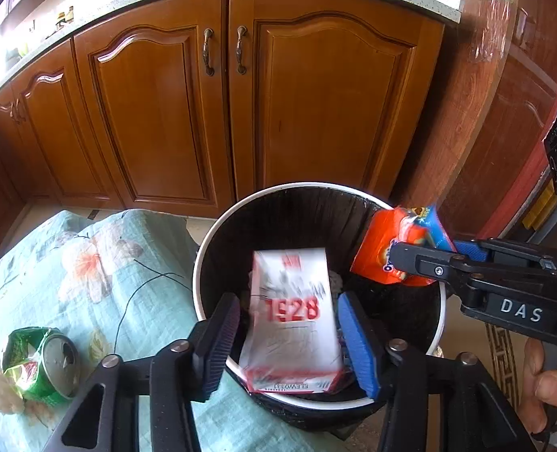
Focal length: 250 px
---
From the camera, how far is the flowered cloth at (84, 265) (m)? Its depth is about 0.207 m.
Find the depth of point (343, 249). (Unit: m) 0.265 m from the camera.
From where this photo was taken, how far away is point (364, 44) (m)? Around 0.417 m.
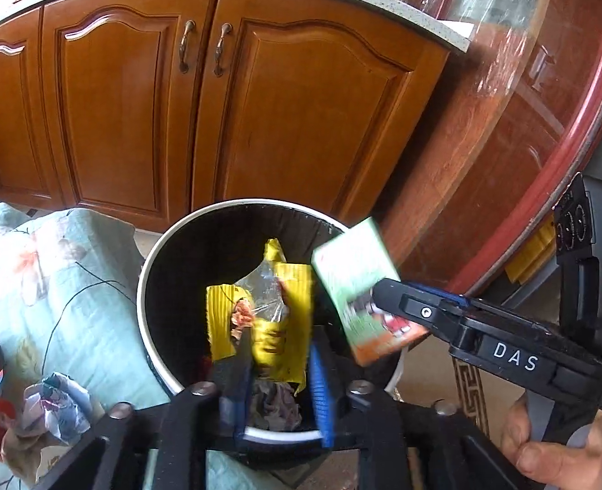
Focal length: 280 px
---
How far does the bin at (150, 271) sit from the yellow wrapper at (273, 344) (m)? Estimated: 0.116 m.
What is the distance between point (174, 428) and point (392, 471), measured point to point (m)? Estimated: 0.053 m.
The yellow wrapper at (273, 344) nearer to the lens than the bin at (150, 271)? Yes
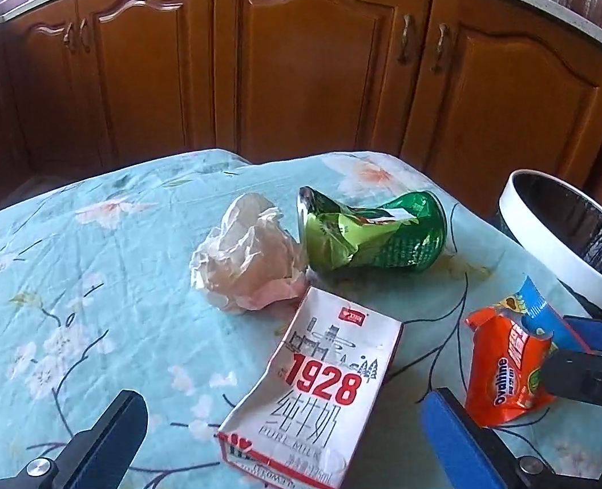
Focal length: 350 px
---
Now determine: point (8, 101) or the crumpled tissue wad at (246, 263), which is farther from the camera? Point (8, 101) is more distant.
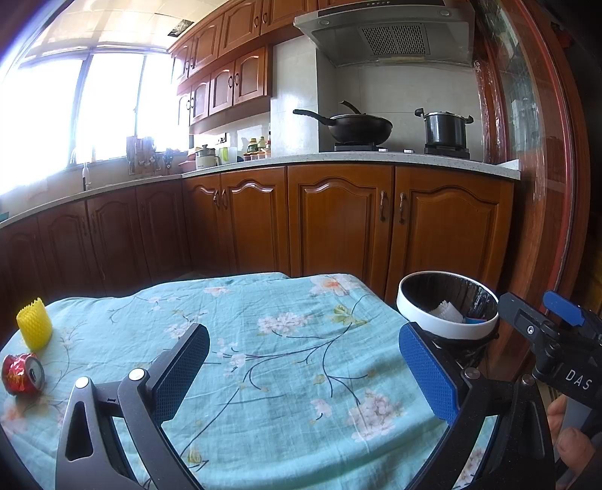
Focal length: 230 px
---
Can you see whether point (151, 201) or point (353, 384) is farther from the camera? Point (151, 201) sits farther back.
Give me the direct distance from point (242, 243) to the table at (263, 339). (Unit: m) It comes to 0.990 m.
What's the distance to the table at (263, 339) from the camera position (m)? It's about 0.288 m away.
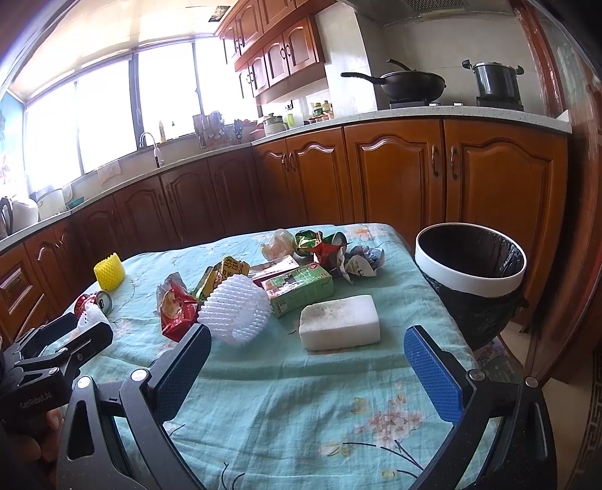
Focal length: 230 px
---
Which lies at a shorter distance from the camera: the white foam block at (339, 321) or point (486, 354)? I'd say the white foam block at (339, 321).
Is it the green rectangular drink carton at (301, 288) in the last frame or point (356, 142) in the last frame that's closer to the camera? The green rectangular drink carton at (301, 288) in the last frame.
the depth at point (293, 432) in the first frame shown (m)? The camera is 0.128 m from point (293, 432) in the first frame shown.
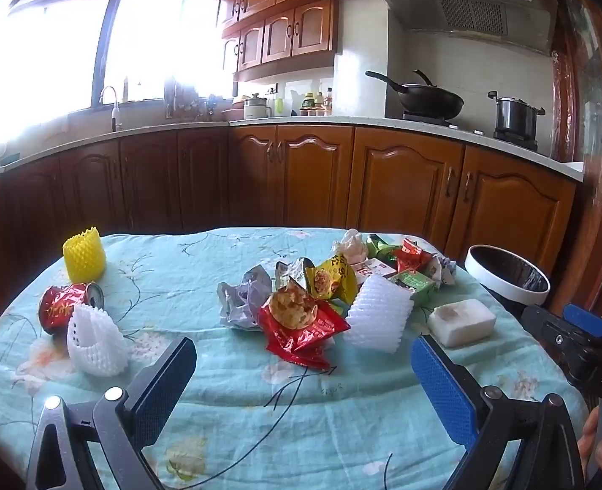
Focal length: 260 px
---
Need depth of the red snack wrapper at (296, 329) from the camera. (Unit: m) The depth is 0.274 m.
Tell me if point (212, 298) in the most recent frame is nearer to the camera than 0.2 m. No
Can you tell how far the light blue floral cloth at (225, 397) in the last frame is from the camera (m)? The camera is 0.234 m from the light blue floral cloth at (225, 397) in the last frame.
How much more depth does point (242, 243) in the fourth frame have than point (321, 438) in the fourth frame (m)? Just about 1.077 m.
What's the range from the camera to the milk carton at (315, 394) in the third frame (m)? It's 0.139 m away.
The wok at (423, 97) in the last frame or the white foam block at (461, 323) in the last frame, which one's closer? The white foam block, by the look of it.
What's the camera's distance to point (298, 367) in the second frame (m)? The depth is 0.120 m.
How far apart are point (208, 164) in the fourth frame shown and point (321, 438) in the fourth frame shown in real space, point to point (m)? About 1.860 m apart.
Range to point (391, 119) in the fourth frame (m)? Looks like 1.261 m.
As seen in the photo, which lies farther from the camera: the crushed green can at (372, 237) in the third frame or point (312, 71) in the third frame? The more distant is point (312, 71) in the third frame.
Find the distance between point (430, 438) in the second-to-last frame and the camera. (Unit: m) It's 0.112 m away.
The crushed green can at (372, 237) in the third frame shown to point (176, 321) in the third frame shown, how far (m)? Around 0.124 m.
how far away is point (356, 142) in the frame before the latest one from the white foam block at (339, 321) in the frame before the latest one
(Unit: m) That's roughly 0.879 m.
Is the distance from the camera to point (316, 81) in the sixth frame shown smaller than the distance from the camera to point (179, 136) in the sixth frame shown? No
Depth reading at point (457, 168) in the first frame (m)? Roughly 0.518 m.
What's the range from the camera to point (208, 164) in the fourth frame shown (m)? Its depth is about 1.622 m.
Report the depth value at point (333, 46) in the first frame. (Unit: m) It's roughly 0.429 m from the lens.
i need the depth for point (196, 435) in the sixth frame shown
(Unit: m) 0.188 m.
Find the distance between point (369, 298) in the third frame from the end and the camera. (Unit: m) Around 0.369 m.
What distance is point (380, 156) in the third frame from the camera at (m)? 0.388 m or so.
